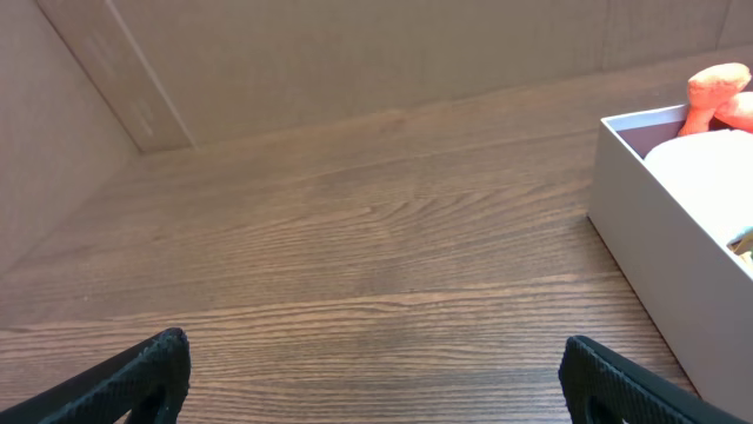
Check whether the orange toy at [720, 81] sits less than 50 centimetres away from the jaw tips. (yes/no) Yes
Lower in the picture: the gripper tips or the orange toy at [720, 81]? The gripper tips
